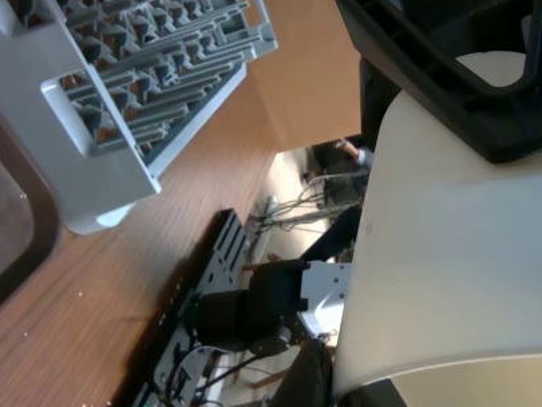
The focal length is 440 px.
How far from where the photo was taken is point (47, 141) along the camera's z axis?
1.193 ft

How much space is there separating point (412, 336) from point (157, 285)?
472 millimetres

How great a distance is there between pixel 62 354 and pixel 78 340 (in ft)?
0.062

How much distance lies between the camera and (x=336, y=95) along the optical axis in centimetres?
90.6

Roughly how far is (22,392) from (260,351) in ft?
0.716

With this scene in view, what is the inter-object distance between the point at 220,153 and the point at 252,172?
116 mm

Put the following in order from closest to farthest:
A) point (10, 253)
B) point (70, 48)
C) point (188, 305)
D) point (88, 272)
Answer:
point (70, 48) → point (10, 253) → point (88, 272) → point (188, 305)

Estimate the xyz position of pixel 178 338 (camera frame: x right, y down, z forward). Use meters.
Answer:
(-0.099, 0.147, 0.489)

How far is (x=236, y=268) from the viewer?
2.109 feet

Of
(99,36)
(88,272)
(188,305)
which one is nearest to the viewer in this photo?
(88,272)

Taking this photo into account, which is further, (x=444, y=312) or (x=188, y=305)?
(x=188, y=305)

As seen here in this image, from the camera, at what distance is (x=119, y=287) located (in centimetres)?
45.1

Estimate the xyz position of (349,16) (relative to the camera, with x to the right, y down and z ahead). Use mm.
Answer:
(22, -51, 117)

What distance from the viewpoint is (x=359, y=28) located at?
114mm

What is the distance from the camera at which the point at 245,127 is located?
0.820m

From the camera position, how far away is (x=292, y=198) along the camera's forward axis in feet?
10.585

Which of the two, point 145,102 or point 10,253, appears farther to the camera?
point 145,102

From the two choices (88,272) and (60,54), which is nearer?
(60,54)

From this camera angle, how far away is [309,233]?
123.69 inches

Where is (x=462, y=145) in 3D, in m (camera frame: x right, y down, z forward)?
(0.038, -0.012, 0.083)

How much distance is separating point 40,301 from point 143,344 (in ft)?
0.425

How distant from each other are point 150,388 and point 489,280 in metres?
0.442

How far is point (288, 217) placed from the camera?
9.967 ft
